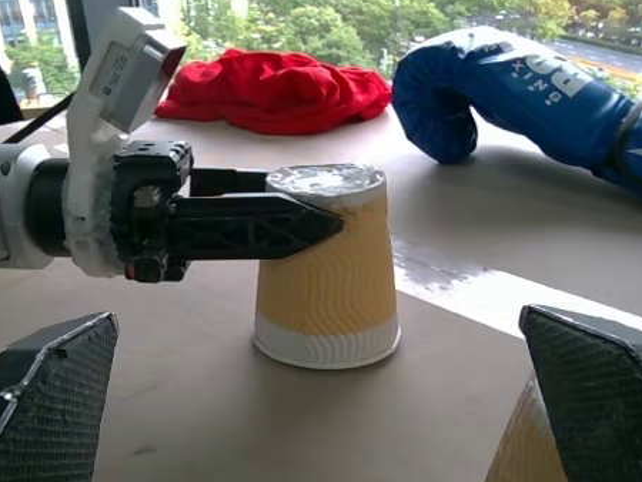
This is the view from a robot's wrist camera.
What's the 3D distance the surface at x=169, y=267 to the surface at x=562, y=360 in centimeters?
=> Around 18.5 centimeters.
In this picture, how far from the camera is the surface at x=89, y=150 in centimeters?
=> Looks like 22.4 centimeters.
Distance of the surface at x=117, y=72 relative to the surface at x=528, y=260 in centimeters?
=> They're about 26.5 centimeters apart.
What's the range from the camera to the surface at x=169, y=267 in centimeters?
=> The surface at x=169, y=267 sits about 24.5 centimeters away.
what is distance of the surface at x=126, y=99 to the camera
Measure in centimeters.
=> The surface at x=126, y=99 sits about 22.7 centimeters away.
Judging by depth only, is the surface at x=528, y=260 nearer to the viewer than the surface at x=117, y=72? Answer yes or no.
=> No
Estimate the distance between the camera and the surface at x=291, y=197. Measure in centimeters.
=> Roughly 24.1 centimeters from the viewpoint.
